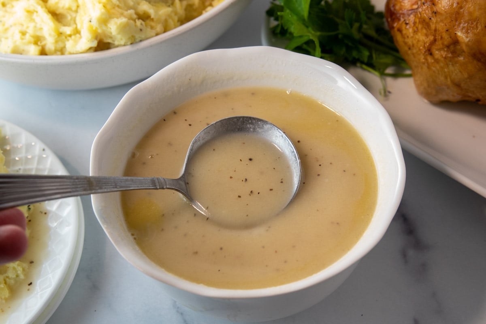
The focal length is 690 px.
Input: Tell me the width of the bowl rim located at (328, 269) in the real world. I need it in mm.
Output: Approximately 135 mm.
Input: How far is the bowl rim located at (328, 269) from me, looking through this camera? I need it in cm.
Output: Approximately 28.6 cm.
